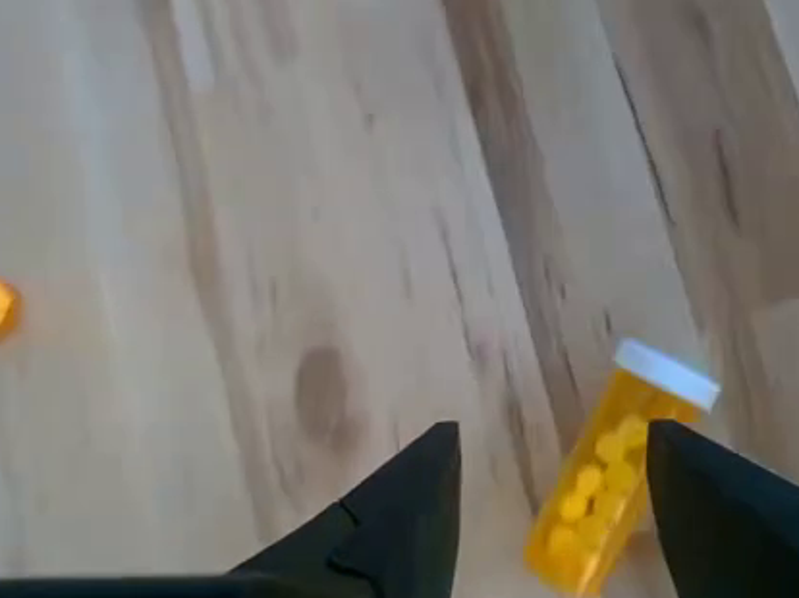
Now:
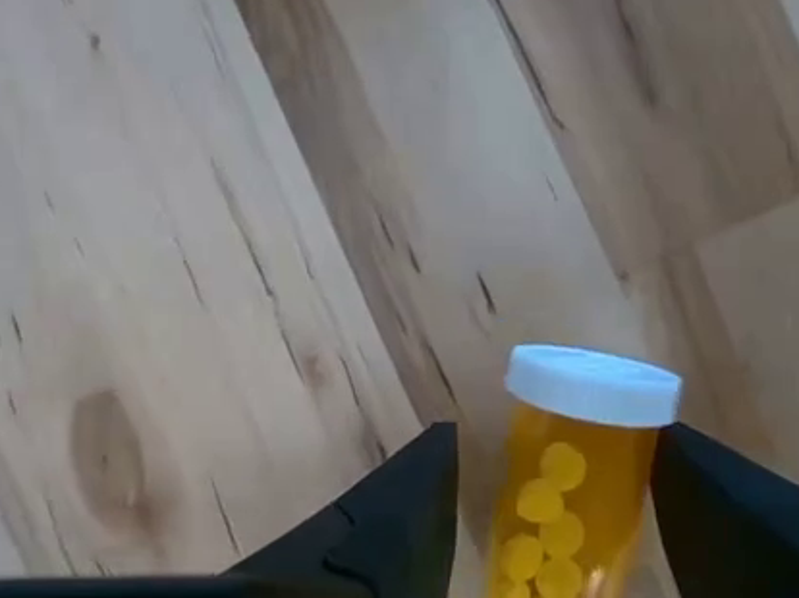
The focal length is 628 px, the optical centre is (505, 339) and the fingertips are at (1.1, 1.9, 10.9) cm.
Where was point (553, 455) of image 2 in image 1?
[628, 422]
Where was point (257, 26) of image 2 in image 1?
[484, 130]
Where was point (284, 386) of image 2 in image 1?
[457, 362]
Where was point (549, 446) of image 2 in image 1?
[626, 415]
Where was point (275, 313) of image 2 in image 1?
[460, 313]
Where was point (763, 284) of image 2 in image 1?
[791, 344]
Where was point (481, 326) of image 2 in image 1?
[600, 342]
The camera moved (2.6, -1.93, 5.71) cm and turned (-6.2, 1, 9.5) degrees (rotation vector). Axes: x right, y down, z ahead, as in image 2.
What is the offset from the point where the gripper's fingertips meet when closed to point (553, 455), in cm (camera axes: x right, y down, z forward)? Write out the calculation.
Same point in image 1: (628, 422)
Lens distortion: small
Without the rotation = (628, 422) rotated by (6.2, -1, -9.5) degrees = (622, 333)
Shift in y = 333 - 455 = -122 px
Pixels from centre = 333 - 339 = -6 px
Depth = (focal length * move down - pixels from centre * move ahead) / shift = (628 * (-1.93) - (-6) * 5.71) / (-122) = (-1212.04 - (-34.26)) / (-122) = -1177.78 / (-122) = 9.7 cm
Right of the camera = (x - centre x) * depth / focal length = (553 - 505) * 9.7 / 628 = 0.7 cm
Down from the camera = (y - centre y) * depth / focal length = (455 - 339) * 9.7 / 628 = 1.8 cm
Offset = (right, down, depth) - fingertips = (0.7, 1.8, 9.7) - (1.1, 1.9, 10.9) = (-0.4, -0.1, -1.2) cm
Between the fingers? yes
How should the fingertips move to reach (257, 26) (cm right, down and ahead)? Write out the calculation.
Same point in image 1: (484, 130)
Lens distortion: small
Without the rotation = (484, 130) rotated by (6.2, -1, -9.5) degrees = (430, 59)
Shift in x = 430 - 257 = 173 px
Pixels from centre = 430 - 505 = -75 px
Depth = (focal length * move right - pixels from centre * move ahead) / shift = (628 * 2.6 - (-75) * 5.71) / 173 = (1632.8 - (-428.25)) / 173 = 2061.05 / 173 = 11.9 cm
Right of the camera = (x - centre x) * depth / focal length = (257 - 505) * 11.9 / 628 = -4.7 cm
Down from the camera = (y - centre y) * depth / focal length = (26 - 339) * 11.9 / 628 = -5.9 cm
Offset = (right, down, depth) - fingertips = (-4.7, -5.9, 11.9) - (1.1, 1.9, 10.9) = (-5.8, -7.8, 1.0) cm
Between the fingers? no
